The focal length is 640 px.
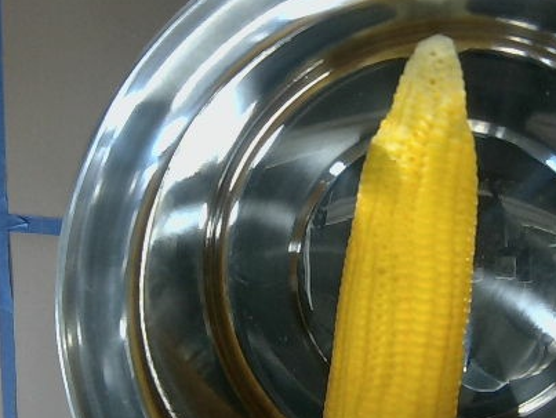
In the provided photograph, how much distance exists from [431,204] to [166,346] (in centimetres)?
10.7

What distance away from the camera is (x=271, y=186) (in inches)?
10.63

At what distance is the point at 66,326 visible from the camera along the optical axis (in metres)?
0.204

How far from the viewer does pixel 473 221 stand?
21.3cm

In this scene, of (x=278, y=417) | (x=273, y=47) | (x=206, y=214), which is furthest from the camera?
(x=278, y=417)

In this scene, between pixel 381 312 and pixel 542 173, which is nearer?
pixel 381 312

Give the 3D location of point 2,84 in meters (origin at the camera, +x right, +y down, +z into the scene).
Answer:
(-0.147, -0.066, 0.353)

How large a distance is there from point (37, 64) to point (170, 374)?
0.199 meters

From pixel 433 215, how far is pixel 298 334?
0.106 m

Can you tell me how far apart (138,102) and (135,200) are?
3.2 centimetres

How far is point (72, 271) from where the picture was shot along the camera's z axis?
203 millimetres

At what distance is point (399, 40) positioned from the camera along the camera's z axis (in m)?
0.221

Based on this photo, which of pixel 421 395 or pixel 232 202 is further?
pixel 232 202

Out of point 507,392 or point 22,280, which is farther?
point 22,280

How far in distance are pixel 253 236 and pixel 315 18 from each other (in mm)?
104

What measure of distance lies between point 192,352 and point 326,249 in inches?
3.14

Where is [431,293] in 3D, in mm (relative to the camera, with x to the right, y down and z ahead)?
(51, 28, 209)

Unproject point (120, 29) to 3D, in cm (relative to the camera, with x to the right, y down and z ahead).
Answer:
(-7.9, -9.1, 33.2)

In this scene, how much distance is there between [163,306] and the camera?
0.231 m

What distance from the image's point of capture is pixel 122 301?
21.3 centimetres

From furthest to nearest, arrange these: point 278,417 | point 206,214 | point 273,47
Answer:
point 278,417 → point 206,214 → point 273,47

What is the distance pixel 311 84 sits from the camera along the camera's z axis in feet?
0.778

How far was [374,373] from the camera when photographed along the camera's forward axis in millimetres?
217
